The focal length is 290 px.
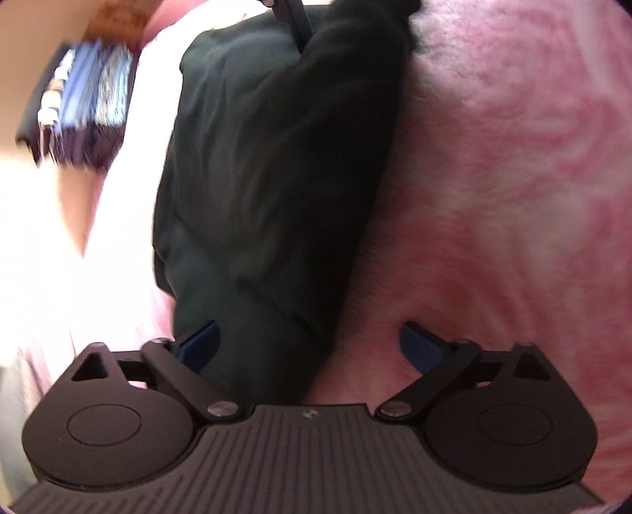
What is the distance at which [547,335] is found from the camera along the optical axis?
0.350 feet

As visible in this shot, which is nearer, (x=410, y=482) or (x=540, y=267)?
(x=410, y=482)

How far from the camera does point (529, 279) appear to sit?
11.6 centimetres

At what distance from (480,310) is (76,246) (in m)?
1.176

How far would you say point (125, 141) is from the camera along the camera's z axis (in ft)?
1.664

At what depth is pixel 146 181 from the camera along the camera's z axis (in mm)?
402

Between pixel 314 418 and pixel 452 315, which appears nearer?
pixel 314 418

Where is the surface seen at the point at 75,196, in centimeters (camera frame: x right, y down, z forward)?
(-83.5, -23.5, 74.3)

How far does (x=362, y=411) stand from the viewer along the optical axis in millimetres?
63

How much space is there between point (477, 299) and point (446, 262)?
0.081ft

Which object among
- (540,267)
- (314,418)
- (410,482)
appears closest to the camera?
(410,482)

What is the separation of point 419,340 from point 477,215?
68 mm

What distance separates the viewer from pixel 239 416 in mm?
62

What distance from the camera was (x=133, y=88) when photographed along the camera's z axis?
1.810 feet

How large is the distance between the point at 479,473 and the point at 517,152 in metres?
0.144

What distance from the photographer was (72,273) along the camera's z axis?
775mm

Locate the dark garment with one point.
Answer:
(277, 166)

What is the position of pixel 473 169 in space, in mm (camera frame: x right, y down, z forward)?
(79, -49, 132)
